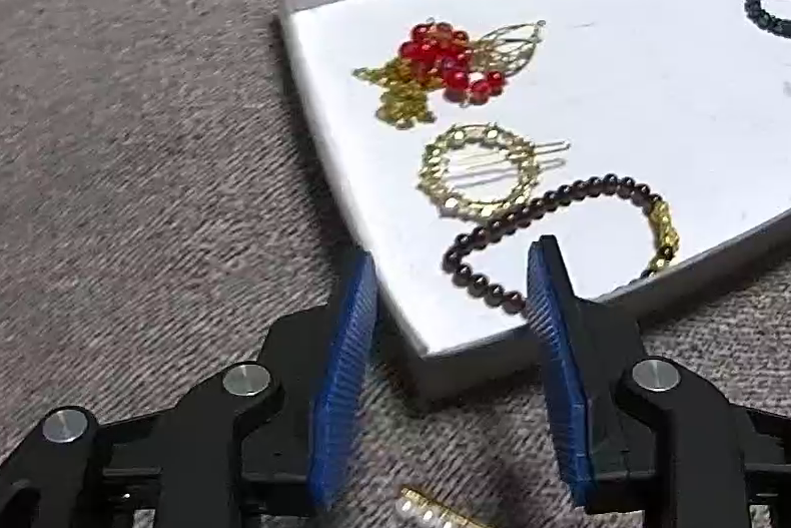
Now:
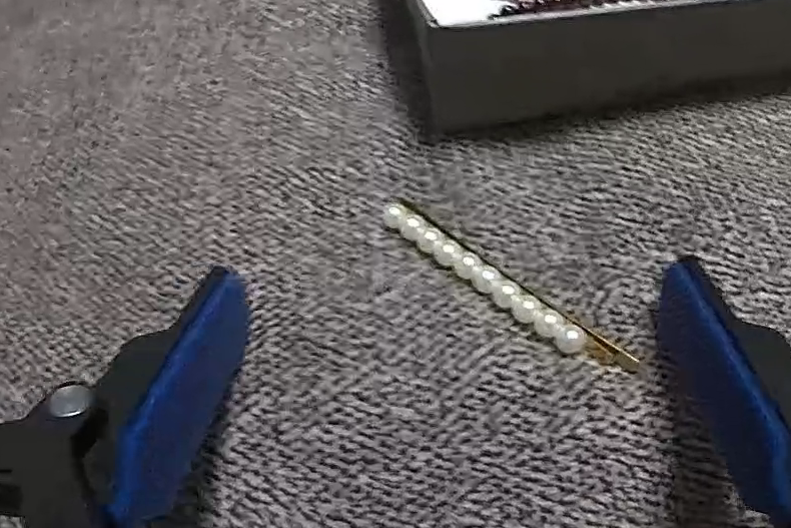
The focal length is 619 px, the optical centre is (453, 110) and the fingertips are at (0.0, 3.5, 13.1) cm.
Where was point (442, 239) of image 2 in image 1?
[457, 526]
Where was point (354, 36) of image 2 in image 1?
[304, 274]
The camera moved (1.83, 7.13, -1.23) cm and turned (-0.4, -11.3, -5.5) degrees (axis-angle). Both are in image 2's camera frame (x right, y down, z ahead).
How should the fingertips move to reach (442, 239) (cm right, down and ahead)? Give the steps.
Match in image 1: (457, 526)
Lens distortion: too large to triangulate
Estimated depth ~ 13.7 cm
Right of the camera = (x - centre x) * depth / focal length = (442 - 453) * 13.7 / 619 = -0.2 cm
Down from the camera = (y - centre y) * depth / focal length = (239 - 110) * 13.7 / 619 = 2.9 cm
Offset = (right, down, depth) - fingertips = (-0.2, 2.9, 13.7) - (0.0, 3.5, 13.1) = (-0.2, -0.6, 0.6) cm
Is that point where the fingertips would close? maybe
